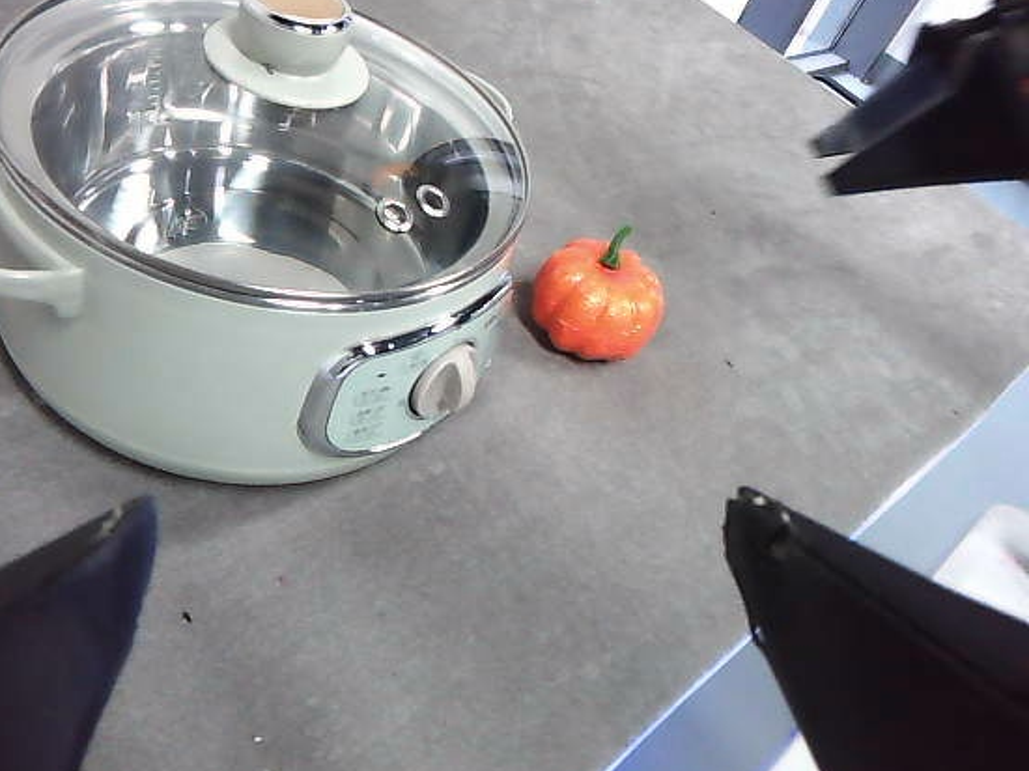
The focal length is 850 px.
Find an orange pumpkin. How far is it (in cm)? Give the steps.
Pixel: (600, 299)
Edge pixels: (567, 246), (627, 357)
Span in the image = √((627 − 567)² + (357 − 246)²) = 126 px
Actual span ≈ 8.0 cm
Distance from the camera = focal length × actual span / span in the image = 850 × 8.0 / 126 = 54.0 cm
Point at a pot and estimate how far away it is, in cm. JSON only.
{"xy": [251, 202], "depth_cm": 49.4}
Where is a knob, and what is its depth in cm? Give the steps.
Pixel: (445, 389)
Edge pixels: (414, 409), (475, 363)
Span in the image = √((475 − 414)² + (409 − 363)²) = 76 px
Actual span ≈ 3.4 cm
Distance from the camera = focal length × actual span / span in the image = 850 × 3.4 / 76 = 38.0 cm
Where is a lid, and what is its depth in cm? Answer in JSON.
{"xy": [363, 142], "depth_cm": 47.7}
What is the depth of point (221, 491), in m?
0.406
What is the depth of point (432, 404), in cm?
37.6
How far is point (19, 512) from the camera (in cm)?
37.2
